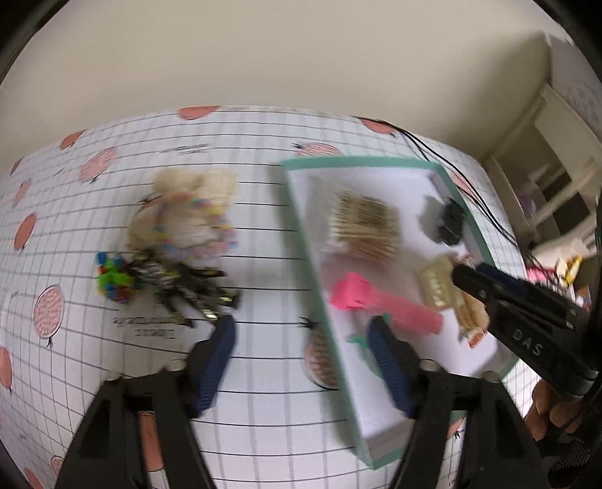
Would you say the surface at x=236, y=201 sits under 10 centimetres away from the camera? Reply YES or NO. NO
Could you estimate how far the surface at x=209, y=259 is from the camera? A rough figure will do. 20 centimetres
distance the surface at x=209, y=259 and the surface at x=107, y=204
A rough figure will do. 16 centimetres
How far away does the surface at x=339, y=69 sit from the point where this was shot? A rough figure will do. 31 centimetres
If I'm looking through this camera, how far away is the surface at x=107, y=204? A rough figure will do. 20 centimetres
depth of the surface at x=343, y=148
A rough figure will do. 30 centimetres
